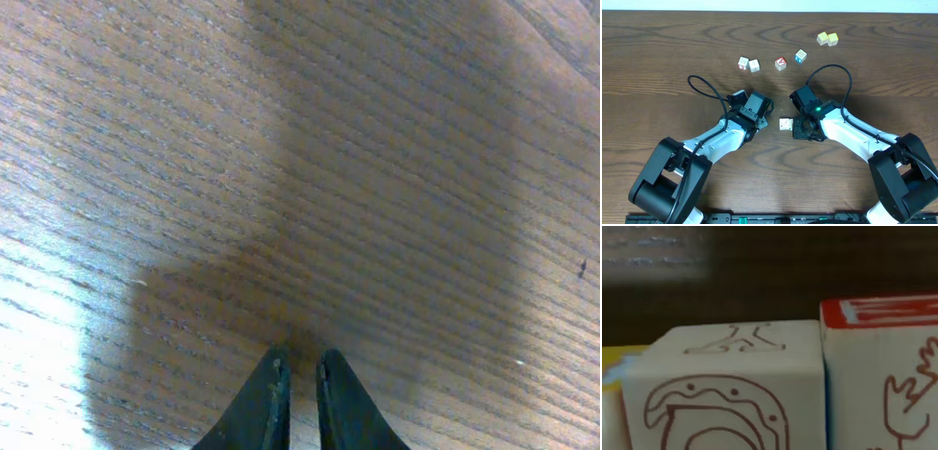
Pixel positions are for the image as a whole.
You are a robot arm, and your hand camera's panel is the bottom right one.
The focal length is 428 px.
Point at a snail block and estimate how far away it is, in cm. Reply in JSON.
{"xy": [732, 436], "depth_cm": 6.2}
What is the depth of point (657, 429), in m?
0.063
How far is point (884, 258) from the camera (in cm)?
8.1
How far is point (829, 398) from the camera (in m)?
0.060
